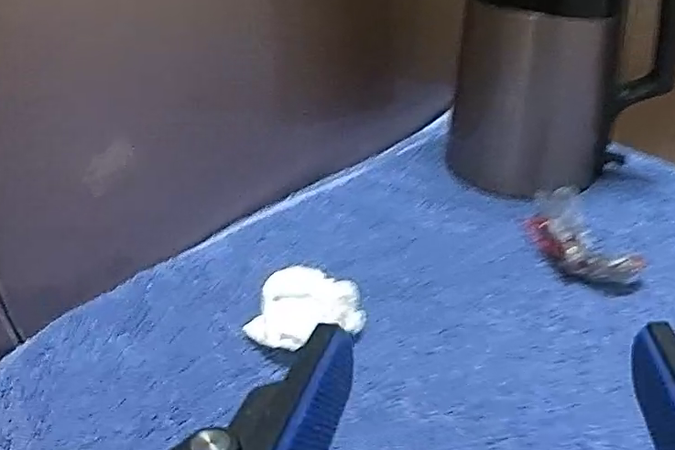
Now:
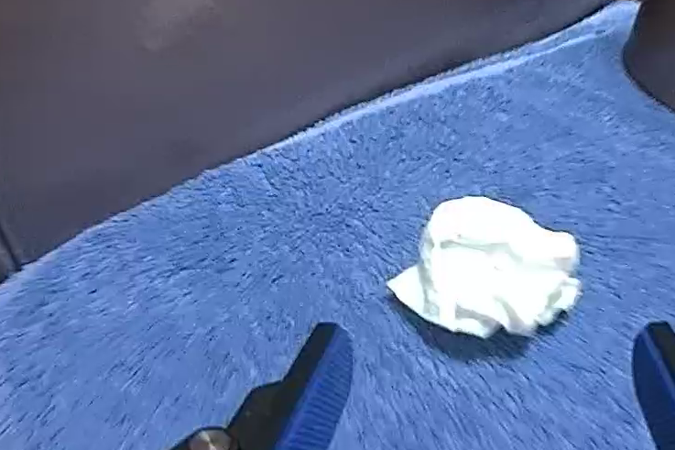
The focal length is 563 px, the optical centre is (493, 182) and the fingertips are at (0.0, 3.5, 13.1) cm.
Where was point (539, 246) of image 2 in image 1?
[330, 291]
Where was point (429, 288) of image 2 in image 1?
[265, 325]
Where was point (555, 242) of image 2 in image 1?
[339, 287]
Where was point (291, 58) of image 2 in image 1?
[184, 193]
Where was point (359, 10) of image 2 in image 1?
[226, 154]
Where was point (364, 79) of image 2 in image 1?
[241, 200]
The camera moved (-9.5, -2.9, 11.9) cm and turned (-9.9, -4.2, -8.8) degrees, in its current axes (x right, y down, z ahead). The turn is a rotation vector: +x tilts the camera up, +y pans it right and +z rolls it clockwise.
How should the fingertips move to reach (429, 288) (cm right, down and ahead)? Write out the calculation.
Same point in image 1: (265, 325)
Lens distortion: too large to triangulate
Estimated depth: about 20.4 cm
Right of the camera = (x - centre x) * depth / focal length = (429 - 493) * 20.4 / 563 = -2.3 cm
Down from the camera = (y - centre y) * depth / focal length = (288 - 182) * 20.4 / 563 = 3.8 cm
From the fingertips = (right, down, depth) - fingertips = (-2.3, 3.8, 20.4) - (0.0, 3.5, 13.1) = (-2.3, 0.3, 7.3) cm
Is that point where the fingertips would close? no
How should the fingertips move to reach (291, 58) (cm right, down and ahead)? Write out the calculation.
Same point in image 1: (184, 193)
Lens distortion: too large to triangulate
Estimated depth: about 26.6 cm
Right of the camera: about -10.2 cm
Down from the camera: about -6.3 cm
From the fingertips = (right, down, depth) - fingertips = (-10.2, -6.3, 26.6) - (0.0, 3.5, 13.1) = (-10.2, -9.8, 13.5) cm
Is that point where the fingertips would close? no
